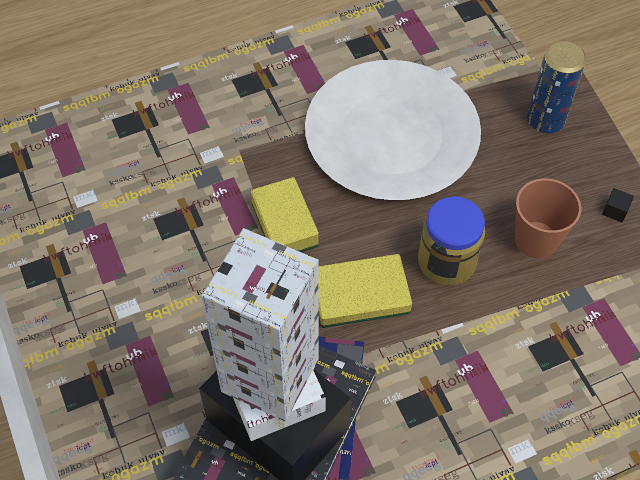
What depth would a depth sensor at the camera report for the plate at 392,129?
=> 138 cm.
which one is more distant point 262,200 or the box at 264,322
=> Point 262,200.
Please tell me the depth of point 433,45 as seen from the camera.
=> 147 cm.
Find the real distance, not the image one, between the jar at 451,240 and the sponge at 285,215.
=> 22 cm.
how far apart the box at 264,322 and point 468,167
=> 60 cm.
Need to know if the jar at 451,240 is further from the camera than point 427,108.
=> No.
How much distance separates the camera from the sponge at 285,215?
=> 127 cm.
